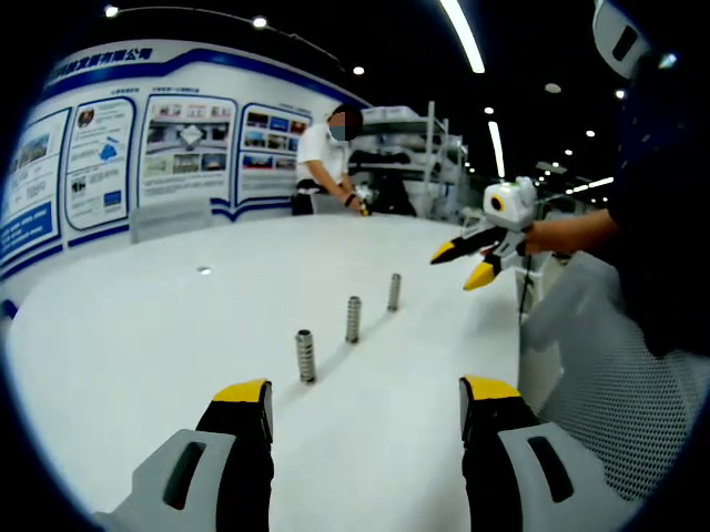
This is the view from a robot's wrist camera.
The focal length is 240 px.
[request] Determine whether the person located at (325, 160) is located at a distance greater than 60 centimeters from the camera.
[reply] Yes.
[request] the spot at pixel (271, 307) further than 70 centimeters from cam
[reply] No.
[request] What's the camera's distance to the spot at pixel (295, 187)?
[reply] 268.1 centimeters.
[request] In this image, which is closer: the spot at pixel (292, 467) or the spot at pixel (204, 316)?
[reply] The spot at pixel (292, 467).
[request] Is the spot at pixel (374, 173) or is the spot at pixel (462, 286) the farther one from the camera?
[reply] The spot at pixel (374, 173).
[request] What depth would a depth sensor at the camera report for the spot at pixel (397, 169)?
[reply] 249.5 centimeters.
